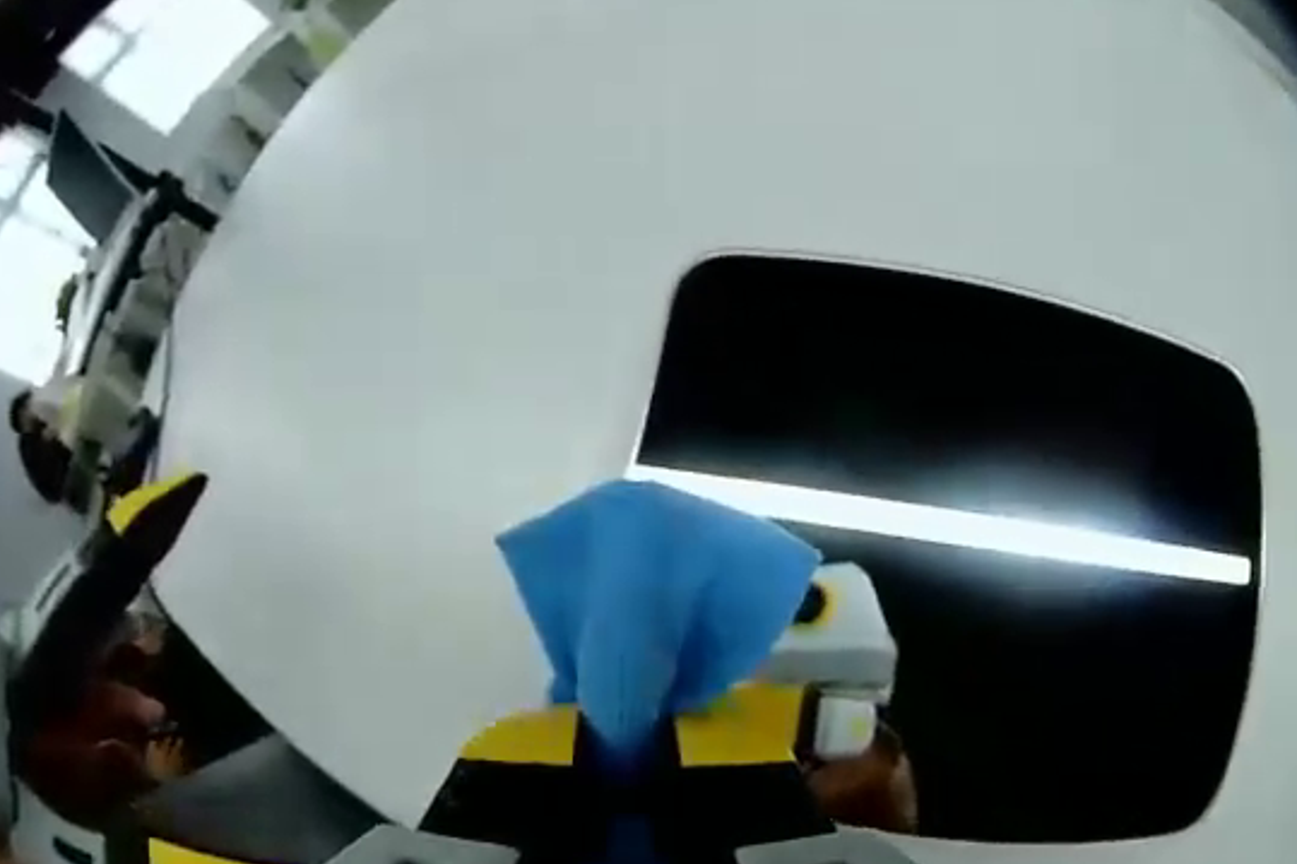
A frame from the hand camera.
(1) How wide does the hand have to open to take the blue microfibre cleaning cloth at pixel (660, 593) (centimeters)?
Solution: 5.4
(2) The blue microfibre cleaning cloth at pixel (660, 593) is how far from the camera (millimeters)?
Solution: 101
